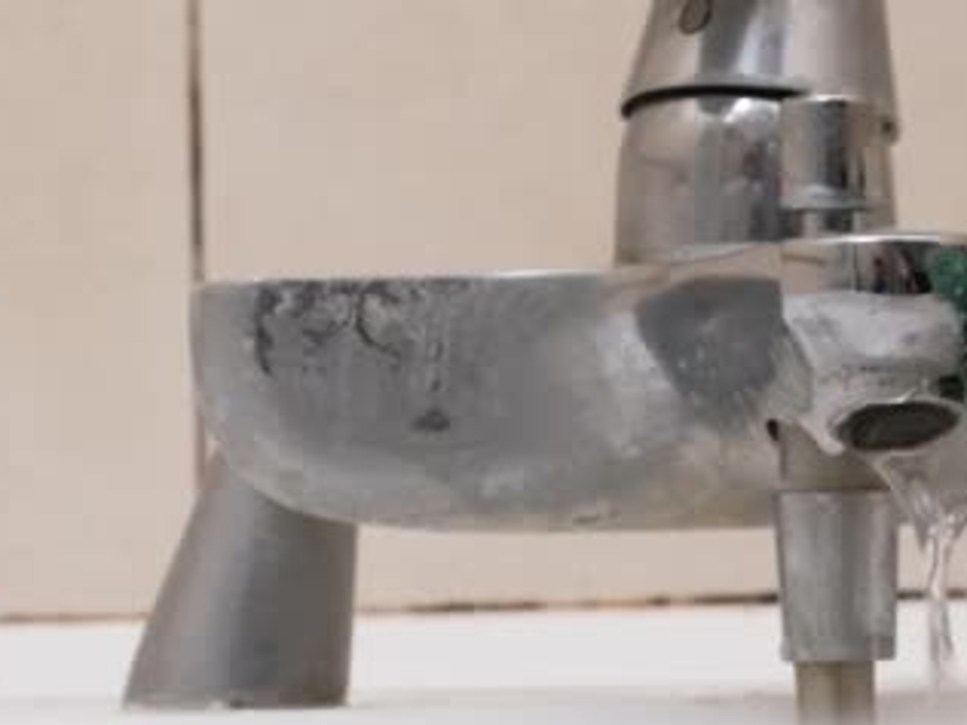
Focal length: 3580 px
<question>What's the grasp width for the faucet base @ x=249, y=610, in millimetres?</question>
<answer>46 mm</answer>
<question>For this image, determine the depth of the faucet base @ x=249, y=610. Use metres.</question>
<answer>0.823 m</answer>
